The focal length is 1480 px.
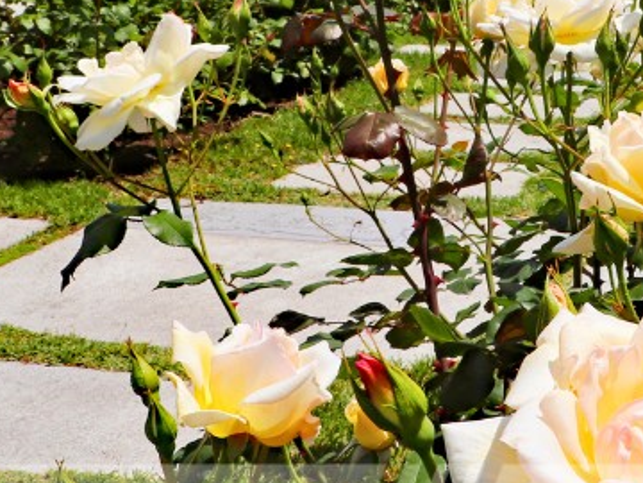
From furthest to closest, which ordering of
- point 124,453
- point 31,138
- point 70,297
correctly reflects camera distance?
point 31,138 → point 70,297 → point 124,453

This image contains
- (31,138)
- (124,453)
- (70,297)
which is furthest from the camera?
(31,138)

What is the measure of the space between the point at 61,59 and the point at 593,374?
4.69m

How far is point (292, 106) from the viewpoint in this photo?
6037mm

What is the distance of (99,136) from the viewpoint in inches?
62.5

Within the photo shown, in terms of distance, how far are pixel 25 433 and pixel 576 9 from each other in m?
1.65

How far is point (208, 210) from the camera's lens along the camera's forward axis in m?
4.68

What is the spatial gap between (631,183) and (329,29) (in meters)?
1.22

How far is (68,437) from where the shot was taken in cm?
303

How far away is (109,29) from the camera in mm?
5388

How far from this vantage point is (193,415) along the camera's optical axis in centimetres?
119

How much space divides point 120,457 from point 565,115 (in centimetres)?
135

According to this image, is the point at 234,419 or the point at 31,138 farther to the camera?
the point at 31,138

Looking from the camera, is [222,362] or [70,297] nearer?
[222,362]

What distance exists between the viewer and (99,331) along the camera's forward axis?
11.9 feet

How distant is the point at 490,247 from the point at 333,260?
212cm

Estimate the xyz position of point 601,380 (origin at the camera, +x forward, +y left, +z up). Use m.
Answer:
(0.79, -0.15, -0.08)

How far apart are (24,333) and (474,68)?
165 centimetres

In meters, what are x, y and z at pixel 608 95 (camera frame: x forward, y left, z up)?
(1.81, -0.36, 0.18)

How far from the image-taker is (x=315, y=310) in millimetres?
3665

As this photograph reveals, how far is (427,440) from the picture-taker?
97 cm

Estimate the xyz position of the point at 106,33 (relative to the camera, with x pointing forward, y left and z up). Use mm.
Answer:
(5373, 773, 753)
